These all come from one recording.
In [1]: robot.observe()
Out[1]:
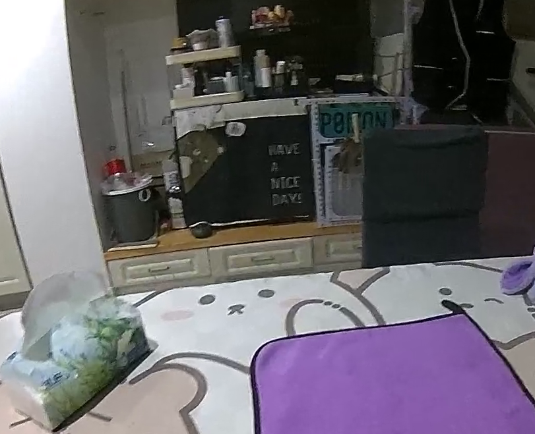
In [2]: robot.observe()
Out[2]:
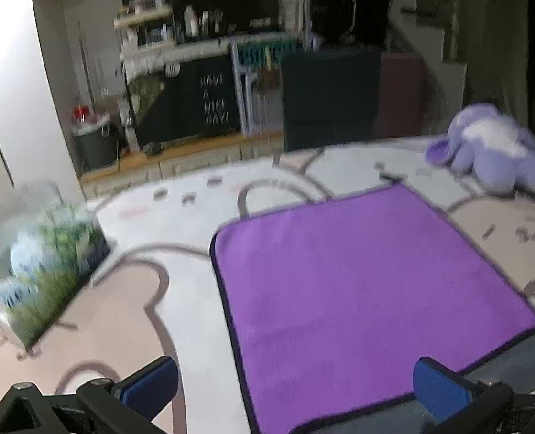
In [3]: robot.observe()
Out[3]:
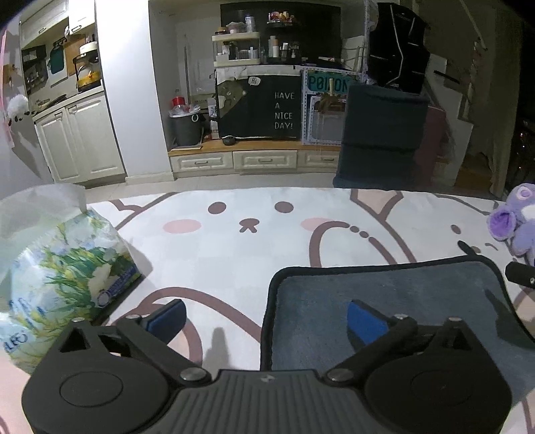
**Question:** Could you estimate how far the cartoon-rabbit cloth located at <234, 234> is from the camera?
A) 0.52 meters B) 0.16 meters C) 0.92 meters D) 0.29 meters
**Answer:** D

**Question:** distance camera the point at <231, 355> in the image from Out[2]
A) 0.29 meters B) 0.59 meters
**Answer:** A

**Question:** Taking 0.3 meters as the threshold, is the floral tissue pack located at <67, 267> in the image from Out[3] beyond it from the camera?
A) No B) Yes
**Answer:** A

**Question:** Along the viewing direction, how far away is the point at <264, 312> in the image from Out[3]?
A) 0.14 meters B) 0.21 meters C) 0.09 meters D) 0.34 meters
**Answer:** B

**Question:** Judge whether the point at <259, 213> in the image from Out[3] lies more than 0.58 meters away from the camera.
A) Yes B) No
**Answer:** B

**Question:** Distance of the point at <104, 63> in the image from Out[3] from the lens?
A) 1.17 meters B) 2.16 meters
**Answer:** A

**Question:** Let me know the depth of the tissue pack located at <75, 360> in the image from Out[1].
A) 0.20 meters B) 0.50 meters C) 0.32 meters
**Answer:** B

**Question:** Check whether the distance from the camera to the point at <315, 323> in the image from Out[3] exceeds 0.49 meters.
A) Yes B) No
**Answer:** B

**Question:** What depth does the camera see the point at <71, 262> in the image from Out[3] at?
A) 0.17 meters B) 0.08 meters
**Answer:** A

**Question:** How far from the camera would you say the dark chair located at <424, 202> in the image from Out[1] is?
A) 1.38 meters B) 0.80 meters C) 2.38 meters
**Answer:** A

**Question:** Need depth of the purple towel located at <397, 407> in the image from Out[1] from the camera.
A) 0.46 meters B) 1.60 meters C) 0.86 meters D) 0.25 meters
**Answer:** A

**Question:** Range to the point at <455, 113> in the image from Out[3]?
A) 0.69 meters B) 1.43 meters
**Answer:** B

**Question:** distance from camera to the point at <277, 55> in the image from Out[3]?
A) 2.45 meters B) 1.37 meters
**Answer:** B

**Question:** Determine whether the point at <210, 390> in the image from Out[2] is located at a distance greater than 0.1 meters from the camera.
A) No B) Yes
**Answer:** B

